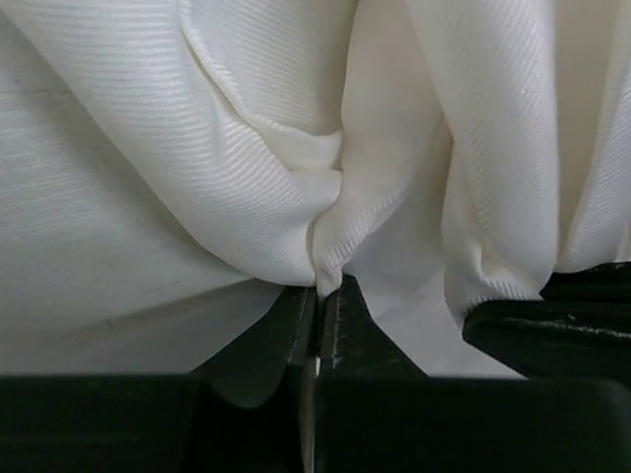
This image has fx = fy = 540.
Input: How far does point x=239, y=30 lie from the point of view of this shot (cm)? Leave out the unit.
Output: 10.0
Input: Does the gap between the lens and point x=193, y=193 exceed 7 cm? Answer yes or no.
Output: Yes.
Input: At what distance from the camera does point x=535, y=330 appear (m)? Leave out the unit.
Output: 0.123
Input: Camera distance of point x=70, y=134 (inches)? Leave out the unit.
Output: 3.6
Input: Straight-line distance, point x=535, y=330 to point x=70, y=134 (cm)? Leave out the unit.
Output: 10.4
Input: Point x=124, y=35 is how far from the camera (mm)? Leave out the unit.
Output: 83
